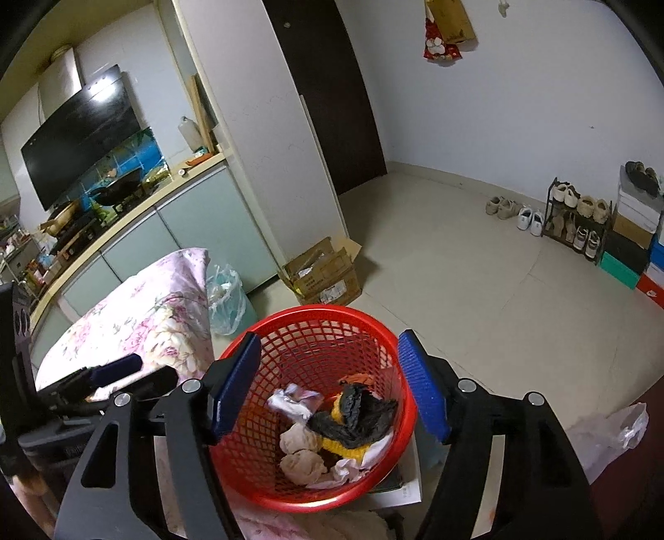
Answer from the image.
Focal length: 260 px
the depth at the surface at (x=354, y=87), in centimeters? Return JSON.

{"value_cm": 168.9}

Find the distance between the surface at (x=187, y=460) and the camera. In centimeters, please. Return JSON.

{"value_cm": 4.3}

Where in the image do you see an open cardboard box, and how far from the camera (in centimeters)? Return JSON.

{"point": [324, 273], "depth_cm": 102.6}

